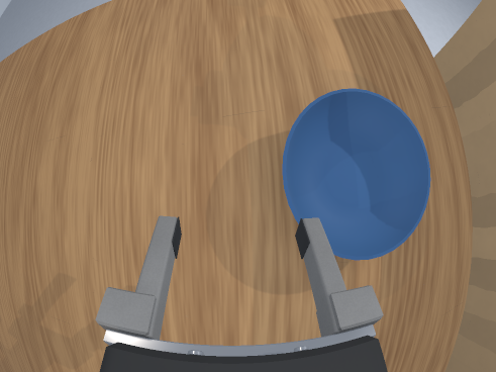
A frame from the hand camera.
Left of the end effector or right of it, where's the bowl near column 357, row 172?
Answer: That's right.
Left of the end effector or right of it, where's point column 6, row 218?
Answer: That's left.
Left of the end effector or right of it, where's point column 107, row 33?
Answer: That's left.
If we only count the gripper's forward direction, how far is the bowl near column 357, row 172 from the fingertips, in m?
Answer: Close to 0.074 m.
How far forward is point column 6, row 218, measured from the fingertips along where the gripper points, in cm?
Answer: 7.2 cm ahead.
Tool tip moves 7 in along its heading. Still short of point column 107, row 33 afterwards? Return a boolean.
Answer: true
